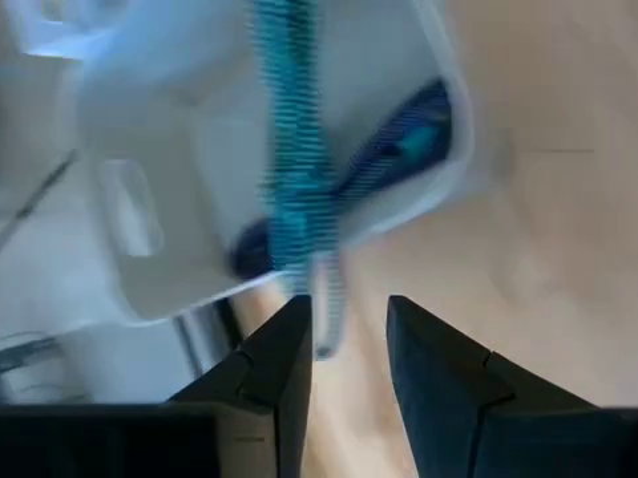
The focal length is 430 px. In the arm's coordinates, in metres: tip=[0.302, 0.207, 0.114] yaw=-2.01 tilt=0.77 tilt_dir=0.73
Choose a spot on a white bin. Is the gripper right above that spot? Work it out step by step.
White bin: at (172, 106)
Where the gripper would land: (503, 274)
Gap right in the image ≈ -0.189 m
Gap up in the image ≈ 0.094 m
Image right, in the arm's axes = (cos(yaw), sin(yaw)) = (cos(-2.01), sin(-2.01)) = (-0.425, -0.905)
Image up, in the arm's axes = (-sin(yaw), cos(yaw)) = (0.905, -0.425)
Move = gap right × image right + gap up × image up = -0.189 × (-0.425, -0.905) + 0.094 × (0.905, -0.425) = (0.165, 0.131) m
Target = tip + move = (0.302, 0.207) + (0.165, 0.131) = (0.467, 0.338) m
Length of the move = √(0.165² + 0.131²) = 0.211 m
Lined up (within 0.02 m)? 0.211 ≥ 0.02, so no
